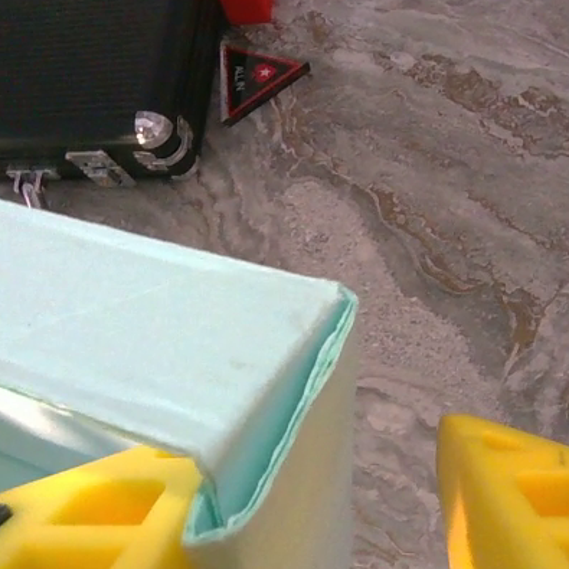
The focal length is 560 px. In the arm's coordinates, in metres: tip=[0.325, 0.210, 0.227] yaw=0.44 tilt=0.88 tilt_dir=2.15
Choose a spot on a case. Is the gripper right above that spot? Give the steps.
Case: pixel (30, 15)
Going straight down, the gripper lands at: (341, 445)
Gap right in the picture ≈ -0.217 m
Gap up in the picture ≈ 0.269 m
Picture right, in the arm's axes = (cos(yaw), sin(yaw)) = (cos(0.44), sin(0.44)) = (0.905, 0.426)
Picture up, in the arm's axes = (-sin(yaw), cos(yaw)) = (-0.426, 0.905)
Move = gap right × picture right + gap up × picture up = -0.217 × (0.905, 0.426) + 0.269 × (-0.426, 0.905) = (-0.311, 0.151) m
New position = tip + move = (0.325, 0.210) + (-0.311, 0.151) = (0.014, 0.361) m
Length of the move = √((-0.311)² + 0.151²) = 0.346 m
Lined up (within 0.02 m)? 0.346 ≥ 0.02, so no
